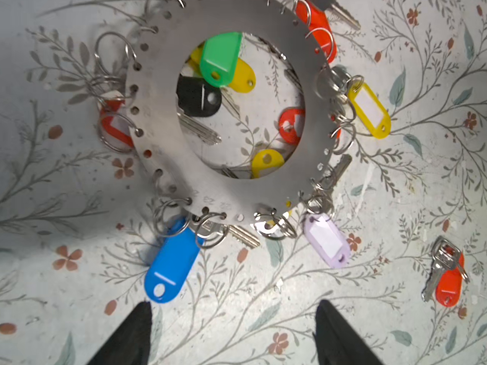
The gap from the gripper tips to the keys at (x=445, y=275) is around 23.1 cm.
